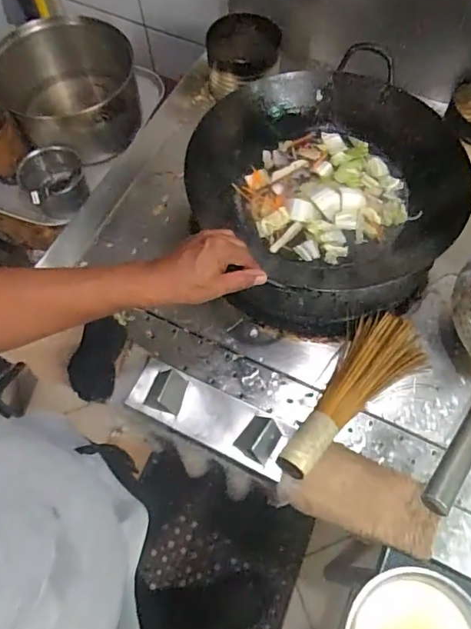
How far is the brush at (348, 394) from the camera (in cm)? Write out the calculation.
Opposite edges: (276, 462), (416, 331)
Actual span parallel to the image plane: about 28.7 cm
Span in the image = sqrt((416 - 276)^2 + (462 - 331)^2) = 192 px
Focal length: about 480 px
Depth = focal length * actual span / span in the image = 480 * 28.7 / 192 = 71.8 cm
